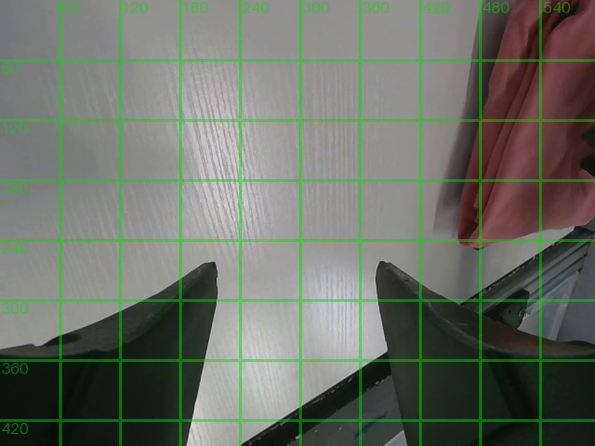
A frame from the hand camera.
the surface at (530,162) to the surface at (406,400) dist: 11 inches
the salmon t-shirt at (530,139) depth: 12 inches
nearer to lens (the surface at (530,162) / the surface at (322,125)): the surface at (322,125)
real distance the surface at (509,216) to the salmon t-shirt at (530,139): 3 inches
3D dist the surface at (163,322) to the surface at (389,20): 9 inches
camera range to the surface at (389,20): 9 inches
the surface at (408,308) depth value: 4 inches
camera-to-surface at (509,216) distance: 13 inches
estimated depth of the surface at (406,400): 4 inches
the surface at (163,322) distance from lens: 3 inches
